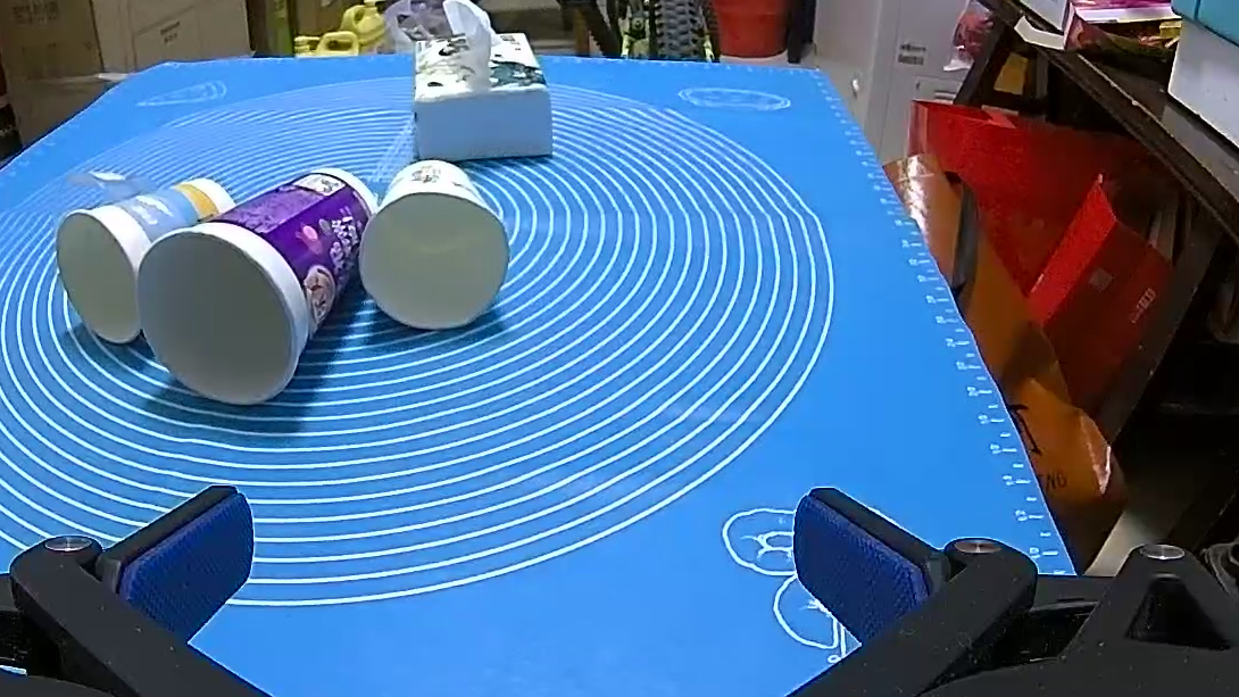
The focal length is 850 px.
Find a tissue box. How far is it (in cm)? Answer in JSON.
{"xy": [504, 118], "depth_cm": 55.2}
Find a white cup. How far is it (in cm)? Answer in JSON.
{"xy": [434, 247], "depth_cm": 38.3}
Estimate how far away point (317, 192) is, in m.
0.40
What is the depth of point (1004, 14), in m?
1.07
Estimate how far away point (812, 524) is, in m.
0.13
